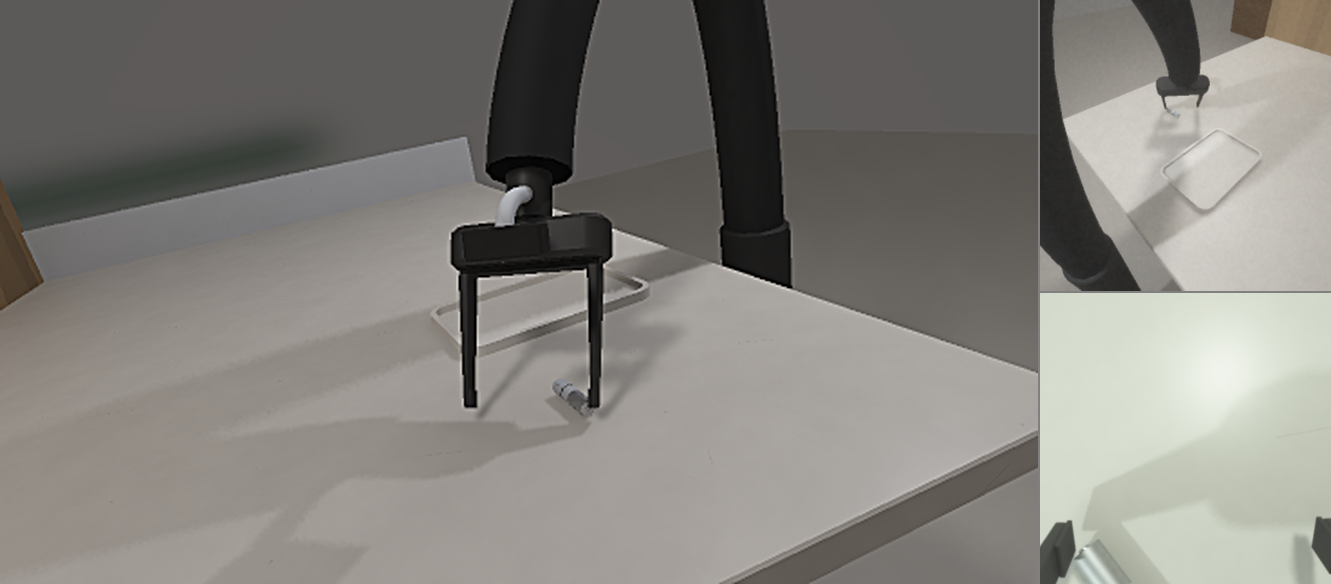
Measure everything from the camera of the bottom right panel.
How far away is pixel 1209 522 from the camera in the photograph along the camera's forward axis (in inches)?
5.45

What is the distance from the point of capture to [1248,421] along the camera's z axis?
14.9 cm

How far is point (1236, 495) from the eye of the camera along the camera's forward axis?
0.14 m

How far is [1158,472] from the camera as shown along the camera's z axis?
0.464 feet

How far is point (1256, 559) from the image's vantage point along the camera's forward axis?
0.448 feet

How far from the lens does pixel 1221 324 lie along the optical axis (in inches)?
6.29

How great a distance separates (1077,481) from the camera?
0.454ft
